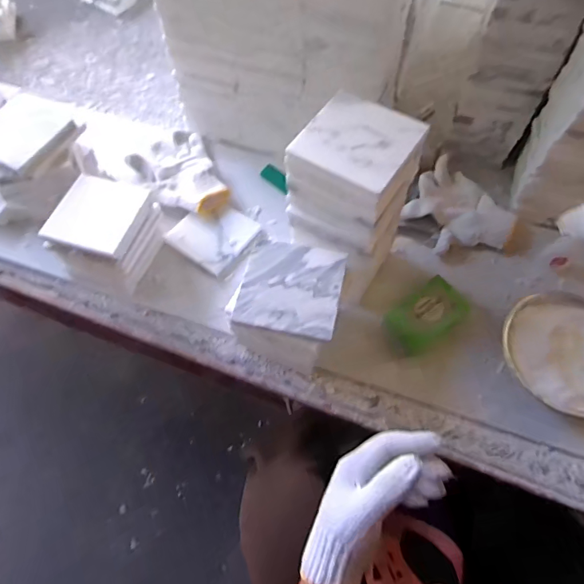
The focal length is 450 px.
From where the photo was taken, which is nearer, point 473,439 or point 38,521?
point 473,439

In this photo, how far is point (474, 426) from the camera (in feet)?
1.704

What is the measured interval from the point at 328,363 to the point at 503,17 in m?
0.467

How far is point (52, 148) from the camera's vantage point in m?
0.581

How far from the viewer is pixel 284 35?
56.0 centimetres

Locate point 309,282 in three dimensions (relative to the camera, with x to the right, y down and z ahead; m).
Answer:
(0.018, -0.010, 0.457)

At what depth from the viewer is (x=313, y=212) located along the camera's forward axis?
0.461 metres

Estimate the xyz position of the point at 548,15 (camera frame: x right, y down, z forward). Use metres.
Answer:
(0.298, -0.320, 0.521)

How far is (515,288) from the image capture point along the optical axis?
596mm

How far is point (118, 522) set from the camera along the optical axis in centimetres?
123.7

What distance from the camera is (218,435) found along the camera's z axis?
53.33 inches

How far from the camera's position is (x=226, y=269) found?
0.619m

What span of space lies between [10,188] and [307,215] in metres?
0.407

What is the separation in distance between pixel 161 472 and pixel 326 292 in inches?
42.54

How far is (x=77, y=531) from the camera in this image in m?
1.242

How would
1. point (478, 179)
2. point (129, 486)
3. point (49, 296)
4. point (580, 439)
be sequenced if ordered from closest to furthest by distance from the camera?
point (580, 439) < point (49, 296) < point (478, 179) < point (129, 486)

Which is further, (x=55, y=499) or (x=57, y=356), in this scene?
(x=57, y=356)

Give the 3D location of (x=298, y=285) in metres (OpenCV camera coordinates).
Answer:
(0.006, -0.006, 0.456)

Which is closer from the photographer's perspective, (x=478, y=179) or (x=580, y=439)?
(x=580, y=439)

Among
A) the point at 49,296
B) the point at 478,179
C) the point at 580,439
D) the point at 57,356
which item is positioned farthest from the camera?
the point at 57,356

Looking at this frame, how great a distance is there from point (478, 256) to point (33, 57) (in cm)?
90.6

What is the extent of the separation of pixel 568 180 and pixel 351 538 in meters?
0.491

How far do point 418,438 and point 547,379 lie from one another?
0.649 ft
